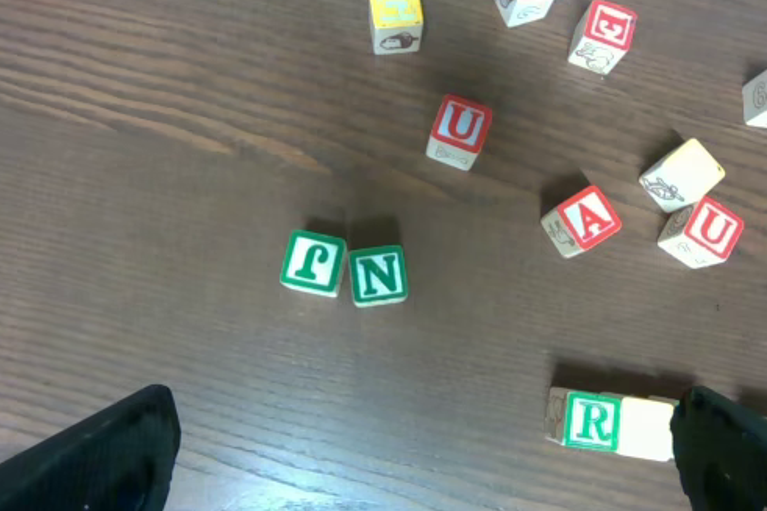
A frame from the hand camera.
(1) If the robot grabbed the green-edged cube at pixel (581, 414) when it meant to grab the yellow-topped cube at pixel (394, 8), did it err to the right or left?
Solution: right
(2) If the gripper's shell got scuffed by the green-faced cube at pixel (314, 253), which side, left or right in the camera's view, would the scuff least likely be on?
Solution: right
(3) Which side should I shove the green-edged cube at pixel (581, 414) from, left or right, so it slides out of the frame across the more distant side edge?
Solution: right
